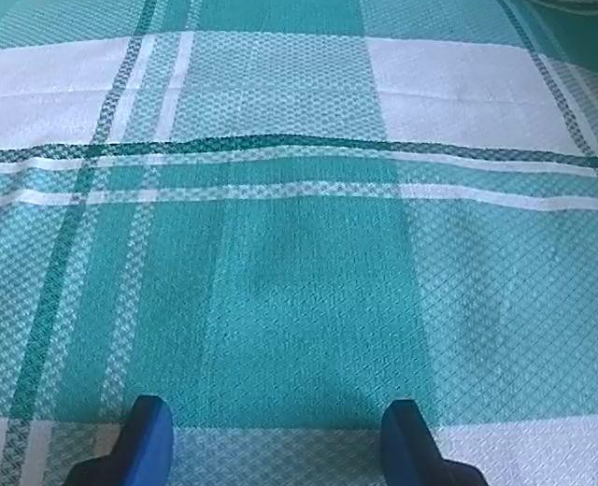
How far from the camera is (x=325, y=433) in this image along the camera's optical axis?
12.2 cm

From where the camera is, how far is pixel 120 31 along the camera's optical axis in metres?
0.236

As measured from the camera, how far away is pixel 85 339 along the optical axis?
0.443 feet

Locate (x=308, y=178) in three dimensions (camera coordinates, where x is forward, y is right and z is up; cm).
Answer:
(17.5, 0.3, 1.9)

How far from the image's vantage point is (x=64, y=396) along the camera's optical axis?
4.88 inches

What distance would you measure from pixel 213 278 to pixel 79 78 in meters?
0.117

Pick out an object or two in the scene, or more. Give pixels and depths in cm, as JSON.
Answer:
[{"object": "teal plaid cloth", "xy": [285, 269], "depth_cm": 15.2}]

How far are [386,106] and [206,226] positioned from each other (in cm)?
8.6

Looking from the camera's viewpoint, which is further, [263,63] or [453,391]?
[263,63]

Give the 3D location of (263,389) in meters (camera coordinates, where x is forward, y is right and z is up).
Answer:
(0.129, -0.008, -0.033)

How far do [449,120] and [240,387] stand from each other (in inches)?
5.01

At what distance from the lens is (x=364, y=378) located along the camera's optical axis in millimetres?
132

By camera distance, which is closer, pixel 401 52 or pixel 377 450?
pixel 377 450

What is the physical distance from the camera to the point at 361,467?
11.7 centimetres

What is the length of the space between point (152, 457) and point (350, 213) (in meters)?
0.093

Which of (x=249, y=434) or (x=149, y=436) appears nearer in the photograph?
(x=149, y=436)

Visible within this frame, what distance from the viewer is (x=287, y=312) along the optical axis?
5.63 inches

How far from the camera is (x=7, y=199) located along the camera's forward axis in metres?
0.164
